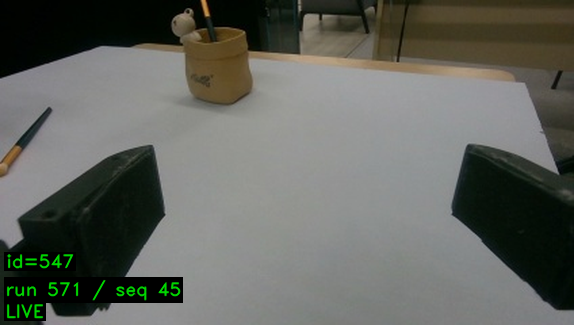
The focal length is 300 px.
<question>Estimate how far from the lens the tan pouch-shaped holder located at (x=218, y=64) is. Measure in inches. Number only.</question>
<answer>13.5</answer>
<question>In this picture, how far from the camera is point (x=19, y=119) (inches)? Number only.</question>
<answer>15.2</answer>
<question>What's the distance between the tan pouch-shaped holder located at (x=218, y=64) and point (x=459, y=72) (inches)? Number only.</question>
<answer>14.4</answer>
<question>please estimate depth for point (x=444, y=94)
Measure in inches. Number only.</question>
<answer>13.8</answer>
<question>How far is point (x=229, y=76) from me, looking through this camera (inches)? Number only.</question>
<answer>14.0</answer>
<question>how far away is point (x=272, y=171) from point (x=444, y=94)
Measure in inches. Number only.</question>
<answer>9.4</answer>
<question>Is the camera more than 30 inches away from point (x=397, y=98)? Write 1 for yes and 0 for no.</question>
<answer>0</answer>
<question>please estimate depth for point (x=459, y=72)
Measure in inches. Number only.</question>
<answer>17.8</answer>
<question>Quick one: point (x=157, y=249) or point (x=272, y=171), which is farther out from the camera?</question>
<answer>point (x=272, y=171)</answer>
